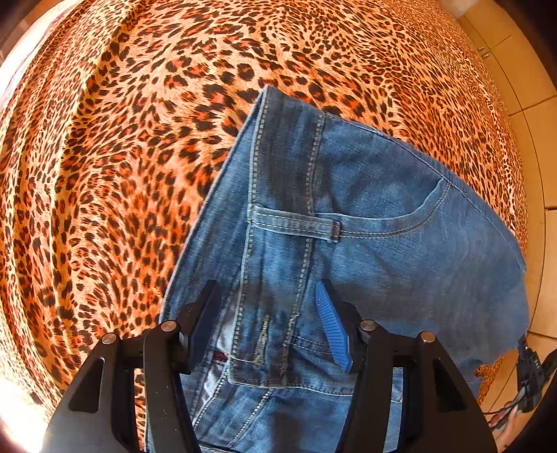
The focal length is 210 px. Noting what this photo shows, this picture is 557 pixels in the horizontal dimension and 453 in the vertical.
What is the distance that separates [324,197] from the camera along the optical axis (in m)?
0.13

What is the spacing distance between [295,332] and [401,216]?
0.352 feet

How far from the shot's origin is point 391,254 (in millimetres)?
129

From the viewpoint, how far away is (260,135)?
117 mm

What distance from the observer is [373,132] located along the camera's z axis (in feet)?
0.41

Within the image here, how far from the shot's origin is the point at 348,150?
128 millimetres

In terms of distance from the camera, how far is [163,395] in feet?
0.12

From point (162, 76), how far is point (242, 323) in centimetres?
18.6

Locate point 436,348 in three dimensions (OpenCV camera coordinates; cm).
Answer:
(6.1, 4.3, 5.2)

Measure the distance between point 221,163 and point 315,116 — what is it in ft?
0.22

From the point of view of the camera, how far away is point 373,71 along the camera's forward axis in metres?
0.15

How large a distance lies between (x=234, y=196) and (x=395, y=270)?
4.65 inches

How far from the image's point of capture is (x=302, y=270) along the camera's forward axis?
0.400 feet

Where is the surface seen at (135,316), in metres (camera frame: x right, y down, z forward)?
(-0.091, 0.058, 0.115)

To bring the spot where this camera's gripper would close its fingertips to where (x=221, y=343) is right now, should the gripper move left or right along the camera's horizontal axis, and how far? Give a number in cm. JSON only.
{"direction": "left", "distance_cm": 3.0}

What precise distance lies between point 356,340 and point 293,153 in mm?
106

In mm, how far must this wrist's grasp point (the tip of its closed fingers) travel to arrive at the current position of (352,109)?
145

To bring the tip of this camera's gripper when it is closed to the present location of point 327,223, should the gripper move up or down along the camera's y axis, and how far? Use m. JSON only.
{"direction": "up", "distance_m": 0.039}

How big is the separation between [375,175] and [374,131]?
0.106 ft

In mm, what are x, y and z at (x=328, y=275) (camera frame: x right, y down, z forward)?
(35, 27, 124)

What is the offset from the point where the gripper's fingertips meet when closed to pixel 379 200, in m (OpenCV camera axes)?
(0.074, -0.055, 0.001)

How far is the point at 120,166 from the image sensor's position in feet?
0.38
